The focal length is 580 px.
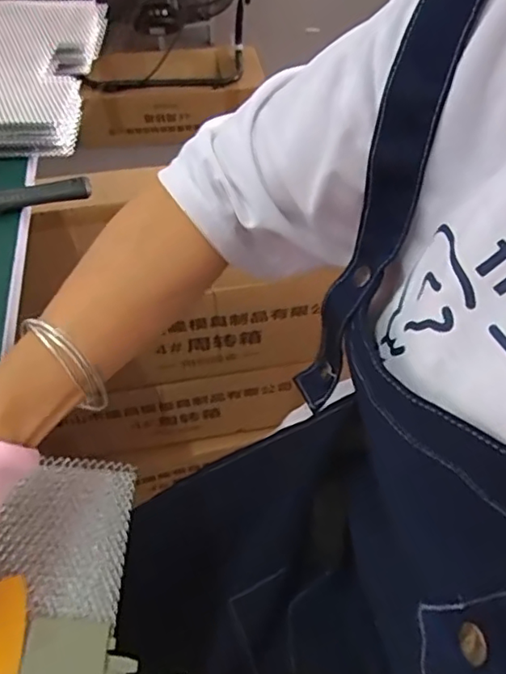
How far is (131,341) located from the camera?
1.093ft

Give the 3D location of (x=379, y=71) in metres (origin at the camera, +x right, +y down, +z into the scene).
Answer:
(0.058, -0.122, 0.254)

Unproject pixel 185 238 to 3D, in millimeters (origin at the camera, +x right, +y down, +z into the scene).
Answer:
(-39, -59, 331)

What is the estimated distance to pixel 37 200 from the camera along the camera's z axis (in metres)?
0.496

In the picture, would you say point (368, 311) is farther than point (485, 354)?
Yes

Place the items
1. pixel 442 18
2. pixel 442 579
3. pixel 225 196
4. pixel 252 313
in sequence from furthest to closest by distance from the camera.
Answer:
pixel 252 313
pixel 225 196
pixel 442 579
pixel 442 18

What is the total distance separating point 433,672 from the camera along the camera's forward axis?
0.250 m

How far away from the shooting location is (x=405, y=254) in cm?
30.1

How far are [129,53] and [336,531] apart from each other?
165.4 cm

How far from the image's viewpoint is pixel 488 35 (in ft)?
0.694

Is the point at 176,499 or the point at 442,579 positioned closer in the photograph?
the point at 442,579

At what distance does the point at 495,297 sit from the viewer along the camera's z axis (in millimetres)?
232

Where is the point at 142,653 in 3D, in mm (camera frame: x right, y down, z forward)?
(-78, 218, 433)

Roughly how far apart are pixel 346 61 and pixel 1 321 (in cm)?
30.9

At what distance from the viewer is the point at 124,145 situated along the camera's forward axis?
5.543ft

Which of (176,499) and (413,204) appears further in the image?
(176,499)

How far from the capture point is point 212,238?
13.60 inches

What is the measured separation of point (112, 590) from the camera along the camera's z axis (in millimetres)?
334

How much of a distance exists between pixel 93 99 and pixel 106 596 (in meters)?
1.542

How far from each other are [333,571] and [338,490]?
0.061 m

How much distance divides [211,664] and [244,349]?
404 mm

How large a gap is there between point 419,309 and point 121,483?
21.2 centimetres

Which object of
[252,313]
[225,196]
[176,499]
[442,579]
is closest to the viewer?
[442,579]
